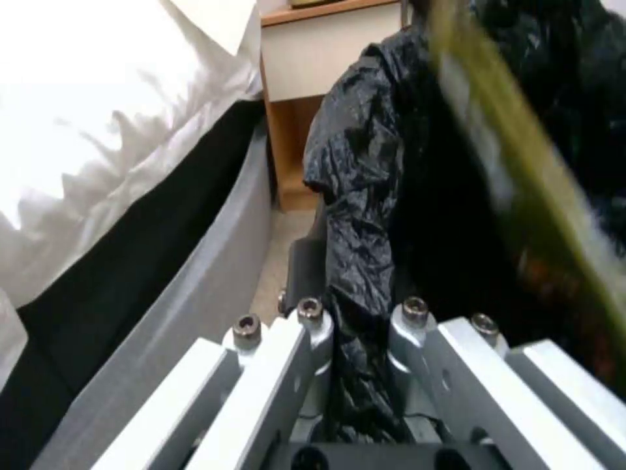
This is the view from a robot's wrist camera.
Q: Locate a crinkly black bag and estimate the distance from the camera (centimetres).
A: (366,195), 11.5 cm
